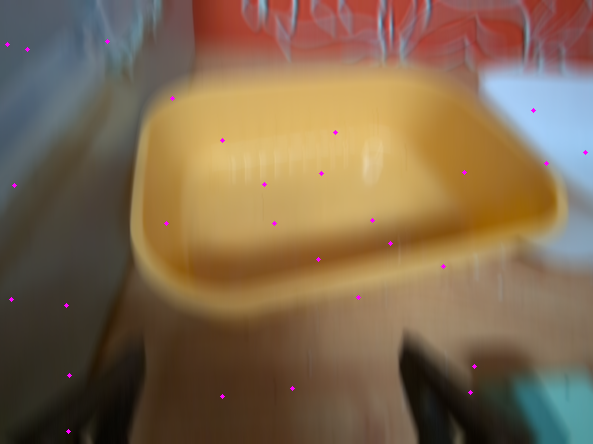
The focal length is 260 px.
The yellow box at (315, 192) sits 15 centimetres from the gripper's fingertips.
